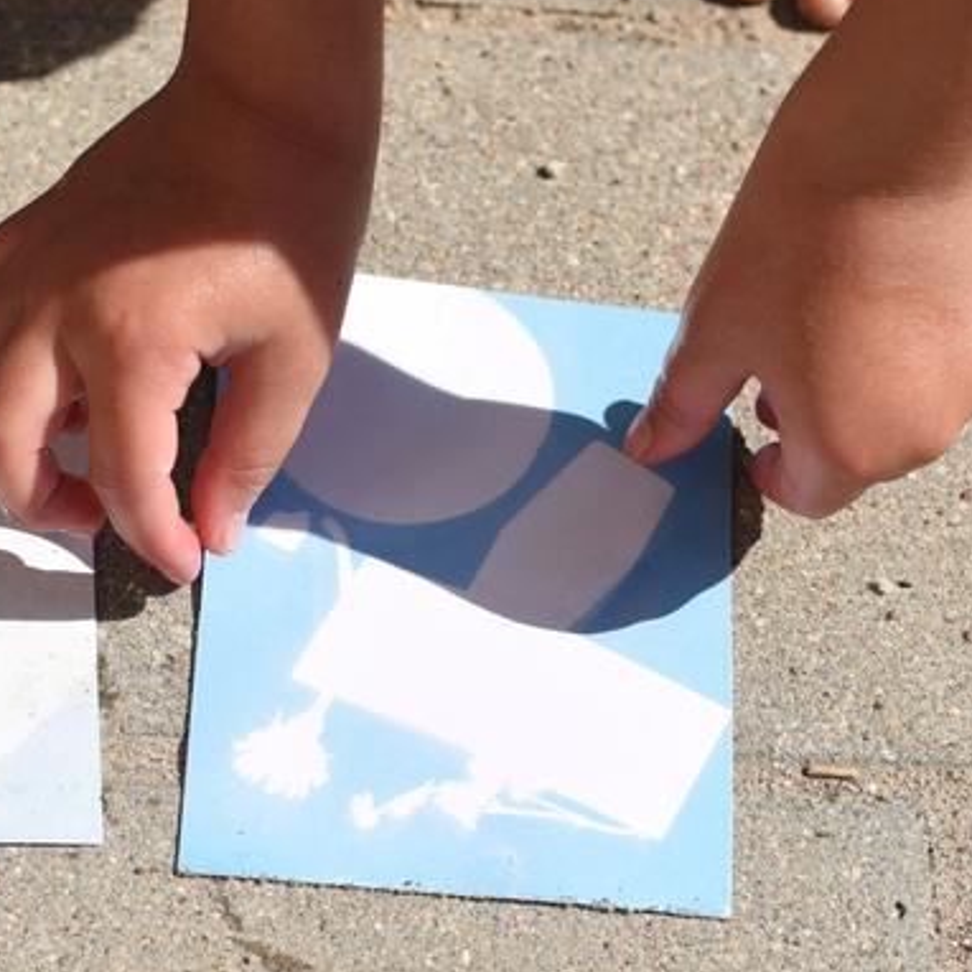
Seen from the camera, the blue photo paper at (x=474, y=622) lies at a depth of 734 millimeters.
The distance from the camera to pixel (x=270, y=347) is 715 millimeters.
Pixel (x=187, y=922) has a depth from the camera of 697 millimeters.
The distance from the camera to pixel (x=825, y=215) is 697 millimeters.
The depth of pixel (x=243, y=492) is 721 millimeters.
